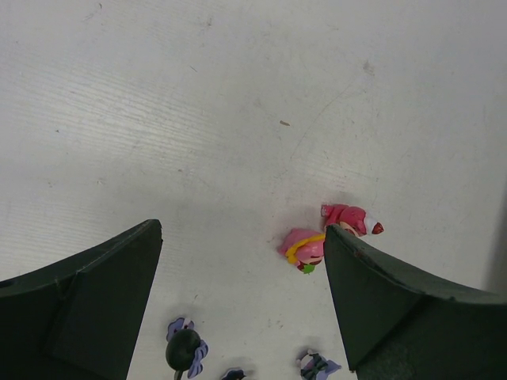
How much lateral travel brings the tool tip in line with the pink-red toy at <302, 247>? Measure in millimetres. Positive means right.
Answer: +54
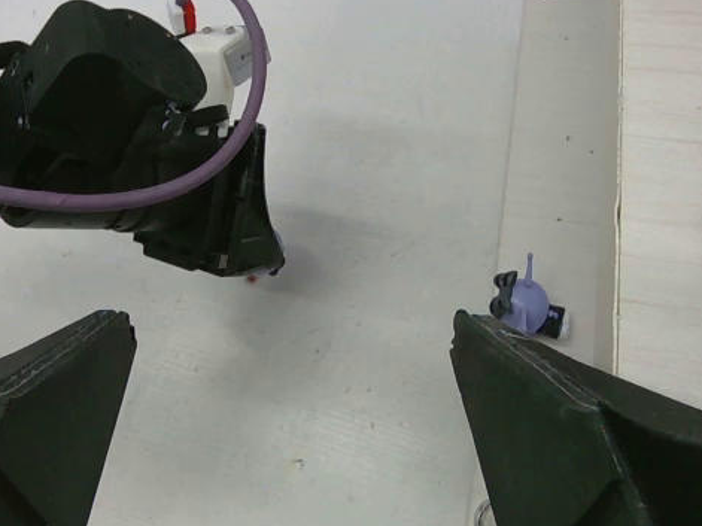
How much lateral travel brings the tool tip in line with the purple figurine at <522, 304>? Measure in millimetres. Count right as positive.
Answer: +146
